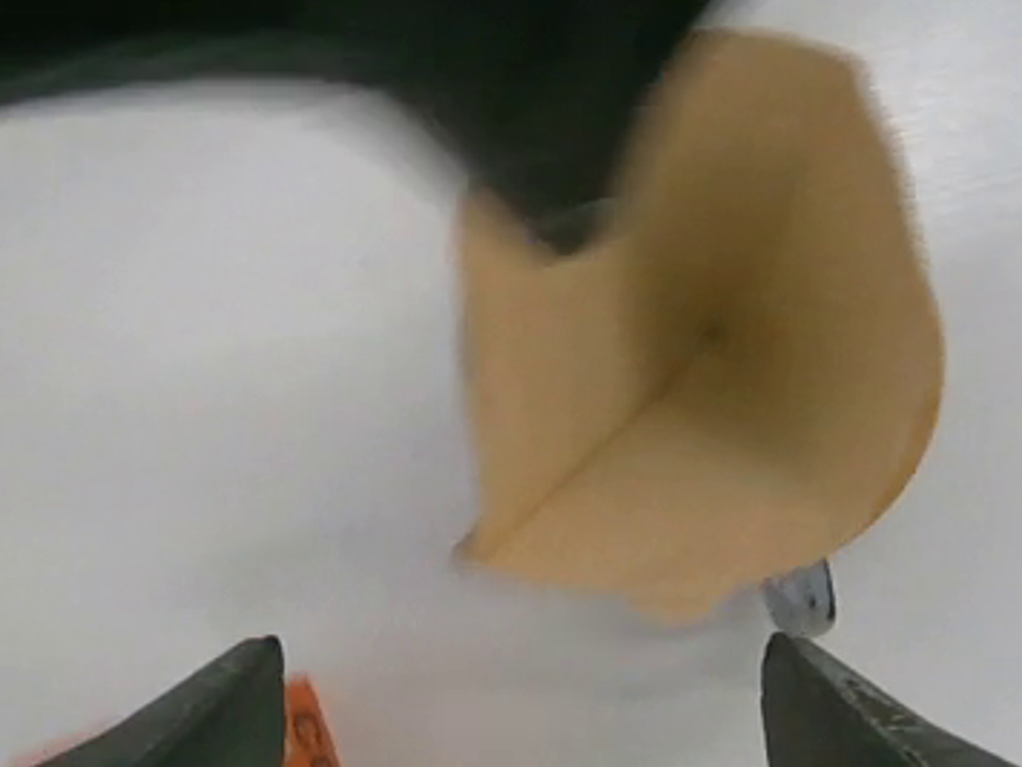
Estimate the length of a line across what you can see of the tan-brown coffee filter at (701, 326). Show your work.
Physical span ≈ 8.9 cm
Opposite edges: (463, 326), (940, 326)
Apparent span = 940 - 463 = 477 px
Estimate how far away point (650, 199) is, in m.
0.25
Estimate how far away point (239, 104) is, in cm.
49.3
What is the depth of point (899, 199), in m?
0.20
